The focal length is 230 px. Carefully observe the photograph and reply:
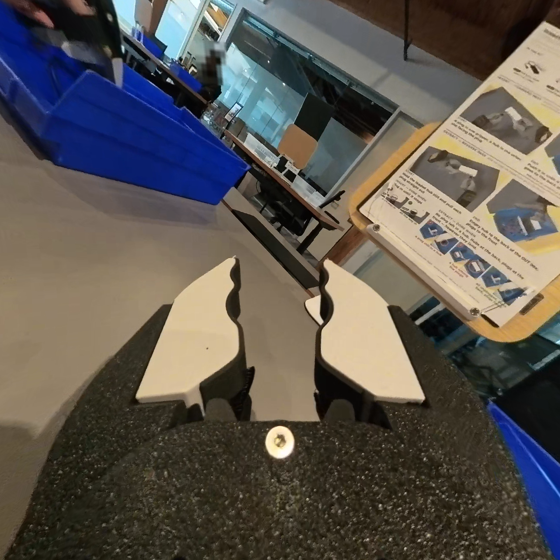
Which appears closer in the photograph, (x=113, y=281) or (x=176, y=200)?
(x=113, y=281)

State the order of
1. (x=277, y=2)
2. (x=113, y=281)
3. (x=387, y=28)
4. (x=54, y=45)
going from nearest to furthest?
1. (x=113, y=281)
2. (x=54, y=45)
3. (x=387, y=28)
4. (x=277, y=2)

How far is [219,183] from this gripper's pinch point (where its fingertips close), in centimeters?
35.1

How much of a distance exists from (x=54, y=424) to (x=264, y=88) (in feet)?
18.508

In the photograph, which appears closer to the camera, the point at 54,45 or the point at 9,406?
the point at 9,406

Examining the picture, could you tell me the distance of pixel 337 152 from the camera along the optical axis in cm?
384.2

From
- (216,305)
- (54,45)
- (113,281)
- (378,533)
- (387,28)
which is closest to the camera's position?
(378,533)

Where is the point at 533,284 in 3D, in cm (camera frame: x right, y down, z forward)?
(37.5, 0.7, 34.7)

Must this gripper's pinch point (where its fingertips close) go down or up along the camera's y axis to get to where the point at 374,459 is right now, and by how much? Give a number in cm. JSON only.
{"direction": "down", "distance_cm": 4.5}

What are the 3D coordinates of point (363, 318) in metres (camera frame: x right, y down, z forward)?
(0.030, 0.014, 0.085)

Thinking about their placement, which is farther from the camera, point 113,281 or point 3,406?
point 113,281

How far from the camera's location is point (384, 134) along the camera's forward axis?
352.0 cm

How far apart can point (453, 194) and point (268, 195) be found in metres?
2.232

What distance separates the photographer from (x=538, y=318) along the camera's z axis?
0.342 metres

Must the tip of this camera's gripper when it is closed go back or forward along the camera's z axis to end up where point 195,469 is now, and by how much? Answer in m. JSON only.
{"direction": "back", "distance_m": 0.098}

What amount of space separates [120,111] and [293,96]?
4992 mm

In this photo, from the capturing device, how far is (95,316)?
156mm

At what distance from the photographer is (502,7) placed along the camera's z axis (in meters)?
2.483

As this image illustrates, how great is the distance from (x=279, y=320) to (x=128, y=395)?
250 mm

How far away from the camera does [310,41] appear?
3860 millimetres

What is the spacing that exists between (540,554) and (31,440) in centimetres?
16.2

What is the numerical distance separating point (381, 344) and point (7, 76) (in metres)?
0.392

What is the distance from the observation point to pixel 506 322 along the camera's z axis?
35.0 cm

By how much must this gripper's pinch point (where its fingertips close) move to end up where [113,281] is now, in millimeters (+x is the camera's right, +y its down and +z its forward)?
(-131, 11, 43)

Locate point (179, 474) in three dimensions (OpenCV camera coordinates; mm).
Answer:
(-19, 36, 44)

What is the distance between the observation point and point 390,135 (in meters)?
3.478

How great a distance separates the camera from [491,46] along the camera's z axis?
2763 millimetres
